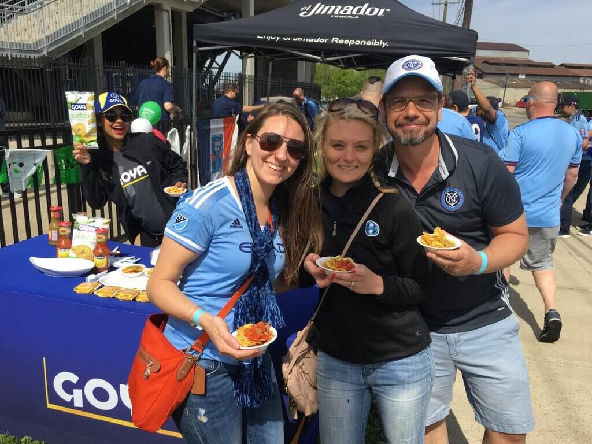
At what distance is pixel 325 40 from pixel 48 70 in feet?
36.4

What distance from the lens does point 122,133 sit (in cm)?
359

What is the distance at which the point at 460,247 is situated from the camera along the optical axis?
1707 millimetres

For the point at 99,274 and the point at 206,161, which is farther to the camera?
the point at 206,161

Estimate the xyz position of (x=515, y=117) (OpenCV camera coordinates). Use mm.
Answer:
(25595, -12241, 53875)

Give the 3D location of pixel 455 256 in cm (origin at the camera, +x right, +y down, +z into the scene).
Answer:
(58, 13, 170)

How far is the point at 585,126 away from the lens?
8.41 m

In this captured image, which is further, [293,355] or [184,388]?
[293,355]

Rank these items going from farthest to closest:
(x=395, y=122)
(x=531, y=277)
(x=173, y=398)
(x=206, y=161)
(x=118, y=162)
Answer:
(x=206, y=161) → (x=531, y=277) → (x=118, y=162) → (x=395, y=122) → (x=173, y=398)

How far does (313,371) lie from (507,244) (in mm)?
994

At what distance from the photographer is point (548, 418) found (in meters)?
3.45

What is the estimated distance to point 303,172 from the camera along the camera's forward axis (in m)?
1.96

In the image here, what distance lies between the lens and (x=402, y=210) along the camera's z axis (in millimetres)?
1828

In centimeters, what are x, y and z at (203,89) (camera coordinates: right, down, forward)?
(-328, -469, 1631)

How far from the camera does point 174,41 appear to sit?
27672mm

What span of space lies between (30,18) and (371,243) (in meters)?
22.5

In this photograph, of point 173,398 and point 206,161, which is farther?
point 206,161

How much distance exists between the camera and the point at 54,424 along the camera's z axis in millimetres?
2719

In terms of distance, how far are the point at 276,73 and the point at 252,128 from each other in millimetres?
40134

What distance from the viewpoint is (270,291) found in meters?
1.84

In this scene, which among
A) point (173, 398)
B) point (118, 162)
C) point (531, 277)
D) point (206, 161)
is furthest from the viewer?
point (206, 161)

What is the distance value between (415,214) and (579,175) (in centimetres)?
844

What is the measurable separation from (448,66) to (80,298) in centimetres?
786
